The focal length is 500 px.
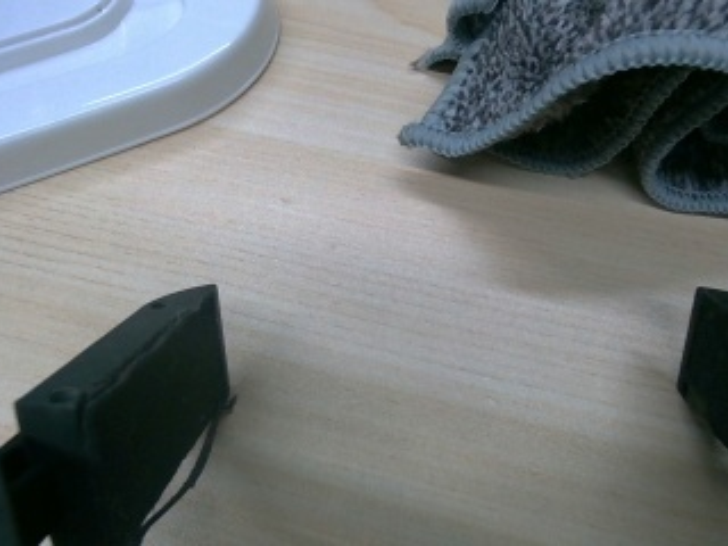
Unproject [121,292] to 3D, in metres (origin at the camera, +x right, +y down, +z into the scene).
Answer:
(-0.052, 0.004, 0.112)

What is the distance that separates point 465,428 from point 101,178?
4.15 inches

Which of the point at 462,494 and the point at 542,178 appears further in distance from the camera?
the point at 542,178

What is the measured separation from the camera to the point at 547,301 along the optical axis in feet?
0.338

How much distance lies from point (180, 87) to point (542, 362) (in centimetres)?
10.8

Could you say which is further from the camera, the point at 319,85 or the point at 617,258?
the point at 319,85

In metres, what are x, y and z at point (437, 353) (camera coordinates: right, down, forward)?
(0.015, 0.016, 0.100)

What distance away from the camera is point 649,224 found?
0.110m

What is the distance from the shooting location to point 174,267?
114 mm

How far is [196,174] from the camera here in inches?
4.99

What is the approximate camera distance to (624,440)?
0.290ft

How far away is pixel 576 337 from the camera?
0.324 ft

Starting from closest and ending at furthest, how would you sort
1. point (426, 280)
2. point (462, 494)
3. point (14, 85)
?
point (462, 494) → point (426, 280) → point (14, 85)

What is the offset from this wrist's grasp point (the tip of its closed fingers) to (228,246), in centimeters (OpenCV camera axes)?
(-5.0, -1.2, 0.5)

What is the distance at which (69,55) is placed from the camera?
133 millimetres

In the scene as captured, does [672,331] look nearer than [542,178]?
Yes

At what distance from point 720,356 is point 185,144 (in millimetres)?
126

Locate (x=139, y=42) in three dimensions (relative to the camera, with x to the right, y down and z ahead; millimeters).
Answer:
(-58, -60, 134)

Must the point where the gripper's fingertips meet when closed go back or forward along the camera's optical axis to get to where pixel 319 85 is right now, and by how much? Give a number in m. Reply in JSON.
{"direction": "forward", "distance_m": 0.027}

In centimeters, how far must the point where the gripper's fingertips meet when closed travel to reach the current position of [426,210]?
2.2

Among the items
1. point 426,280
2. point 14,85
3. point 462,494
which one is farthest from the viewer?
point 14,85

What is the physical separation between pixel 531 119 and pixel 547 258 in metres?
0.032

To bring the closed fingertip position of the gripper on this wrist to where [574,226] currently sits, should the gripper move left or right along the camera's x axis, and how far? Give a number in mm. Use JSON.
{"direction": "right", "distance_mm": 30}

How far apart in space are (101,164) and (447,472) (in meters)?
0.111

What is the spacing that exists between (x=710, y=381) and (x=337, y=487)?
0.066 meters

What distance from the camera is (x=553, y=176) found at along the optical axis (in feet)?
0.387

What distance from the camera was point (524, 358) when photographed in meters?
0.098
